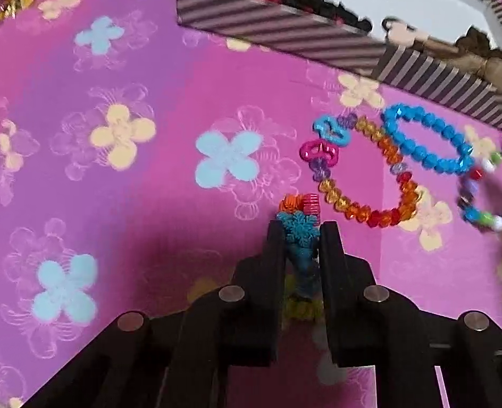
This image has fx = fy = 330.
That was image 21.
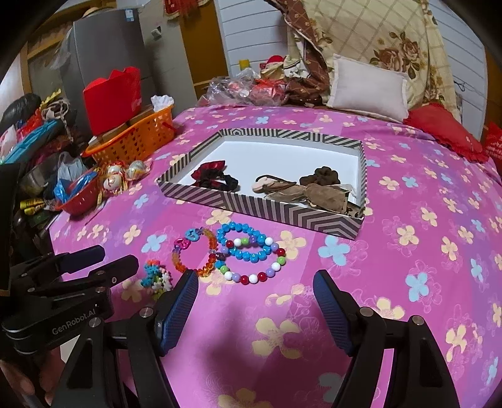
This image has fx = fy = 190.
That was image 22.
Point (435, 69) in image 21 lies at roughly 18.2cm from the camera.
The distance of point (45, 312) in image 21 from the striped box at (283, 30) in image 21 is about 21.3cm.
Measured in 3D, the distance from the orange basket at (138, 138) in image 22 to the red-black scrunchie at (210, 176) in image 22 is 33.5cm.
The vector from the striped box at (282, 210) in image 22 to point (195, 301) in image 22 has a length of 14.2cm.
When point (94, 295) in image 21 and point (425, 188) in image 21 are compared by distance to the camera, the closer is point (94, 295) in image 21.
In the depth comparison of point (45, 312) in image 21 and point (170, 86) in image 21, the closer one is point (45, 312) in image 21.
